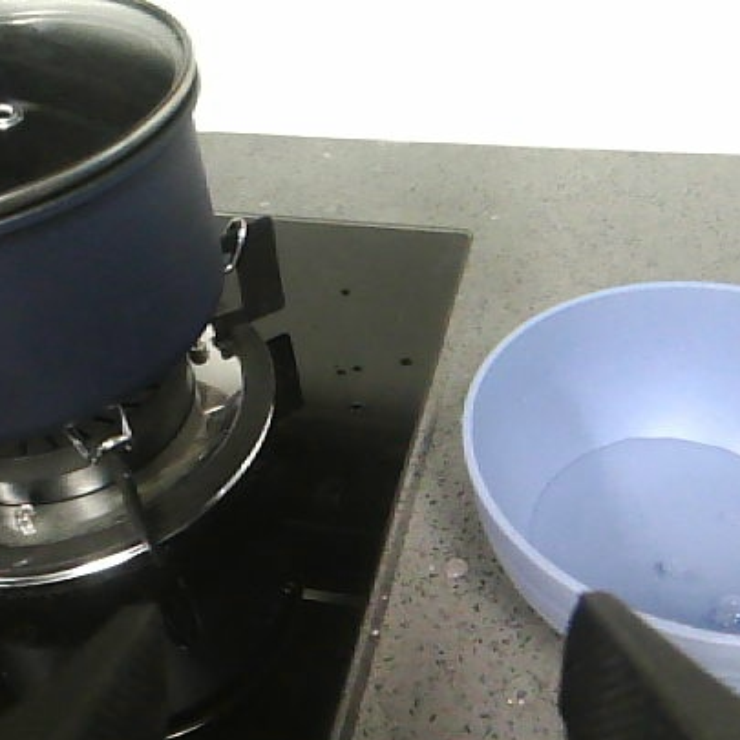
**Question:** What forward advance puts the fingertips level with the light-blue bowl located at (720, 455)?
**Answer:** About 8.4 inches

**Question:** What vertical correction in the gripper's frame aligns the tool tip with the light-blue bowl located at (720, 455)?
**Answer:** Down by 2.4 inches

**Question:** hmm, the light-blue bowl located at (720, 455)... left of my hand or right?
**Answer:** Right

